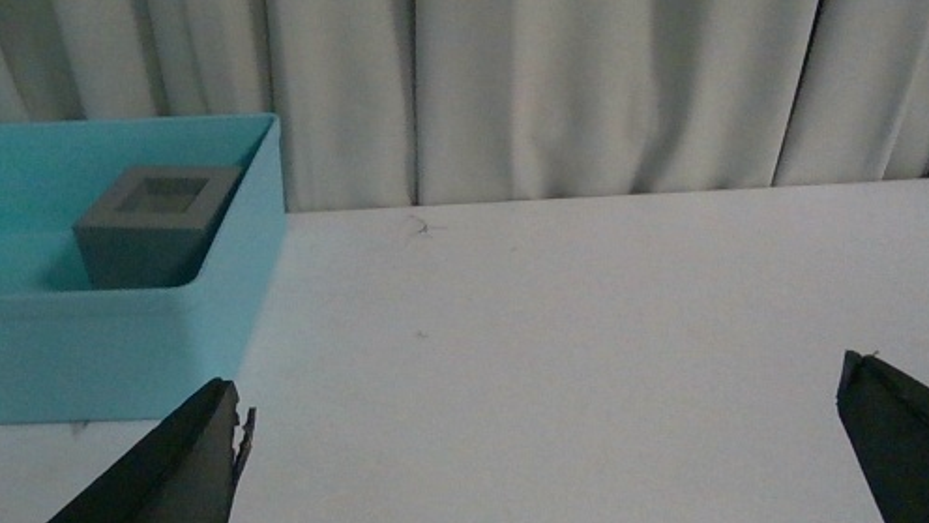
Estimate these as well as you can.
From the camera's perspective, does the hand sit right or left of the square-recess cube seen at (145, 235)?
right
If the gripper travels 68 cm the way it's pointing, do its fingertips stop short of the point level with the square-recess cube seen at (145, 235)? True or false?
false
